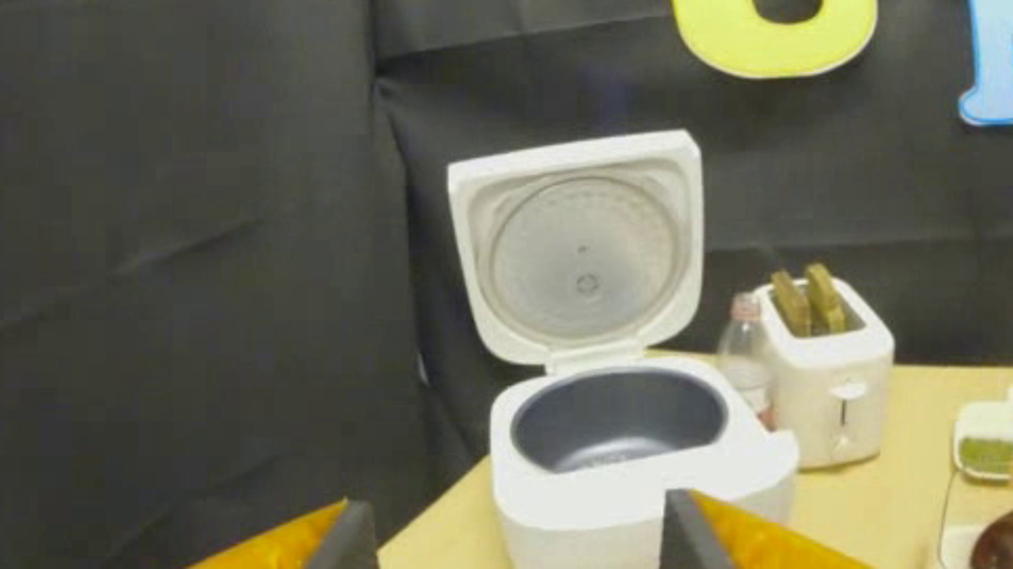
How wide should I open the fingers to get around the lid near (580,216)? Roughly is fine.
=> 25 centimeters
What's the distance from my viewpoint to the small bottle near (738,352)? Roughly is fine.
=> 70 centimeters
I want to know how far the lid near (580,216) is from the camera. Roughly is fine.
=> 67 centimeters
